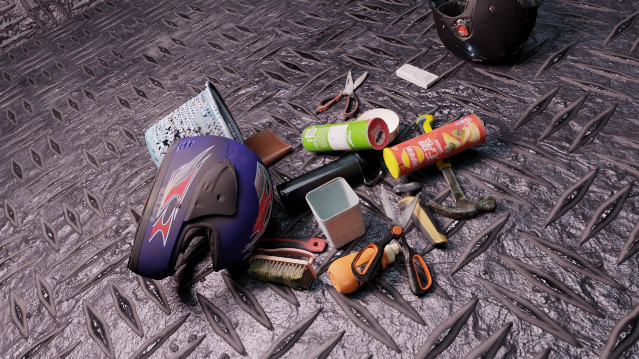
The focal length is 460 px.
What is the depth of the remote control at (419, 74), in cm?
128.8
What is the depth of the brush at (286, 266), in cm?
93.4
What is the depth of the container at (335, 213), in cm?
95.4
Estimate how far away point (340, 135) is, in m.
1.051
